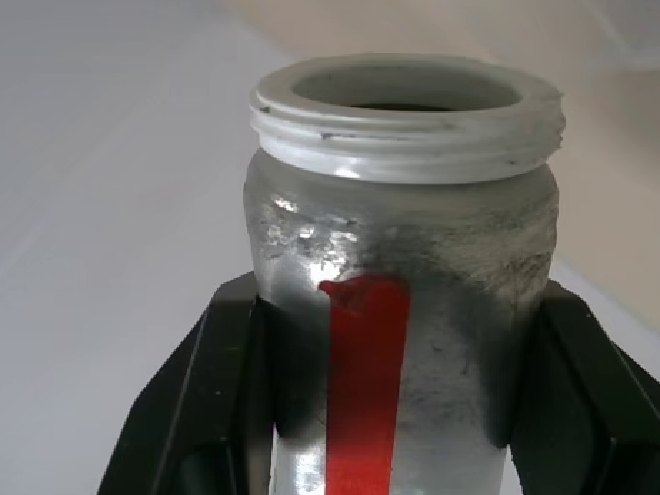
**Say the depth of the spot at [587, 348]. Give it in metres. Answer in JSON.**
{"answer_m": 0.073}

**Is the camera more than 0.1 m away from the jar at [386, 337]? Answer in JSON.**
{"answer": false}

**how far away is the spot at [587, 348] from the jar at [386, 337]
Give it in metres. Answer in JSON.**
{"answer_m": 0.027}

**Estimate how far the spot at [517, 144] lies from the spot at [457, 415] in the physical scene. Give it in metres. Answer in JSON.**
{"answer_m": 0.037}

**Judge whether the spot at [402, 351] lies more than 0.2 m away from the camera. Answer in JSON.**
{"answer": false}

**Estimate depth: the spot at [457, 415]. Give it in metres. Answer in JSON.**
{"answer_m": 0.076}

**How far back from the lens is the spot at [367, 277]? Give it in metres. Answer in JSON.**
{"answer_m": 0.066}

